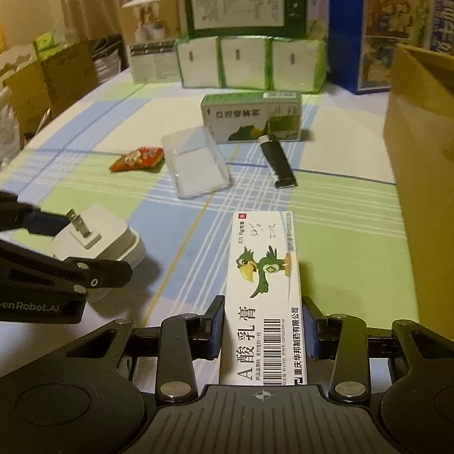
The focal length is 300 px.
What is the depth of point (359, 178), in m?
0.305
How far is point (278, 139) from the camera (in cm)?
35.1
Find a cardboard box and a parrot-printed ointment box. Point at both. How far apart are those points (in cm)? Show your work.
Cardboard box: at (377, 10), depth ≈ 35.5 cm
Parrot-printed ointment box: at (262, 347), depth ≈ 11.8 cm
Offset in the image plane ≈ 44.1 cm
Depth offset = 35.5 − 11.8 = 23.7 cm
Straight-line distance = √(offset in the image plane² + depth offset²) = √(44.1² + 23.7²) = 50.1 cm
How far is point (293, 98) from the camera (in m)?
0.316
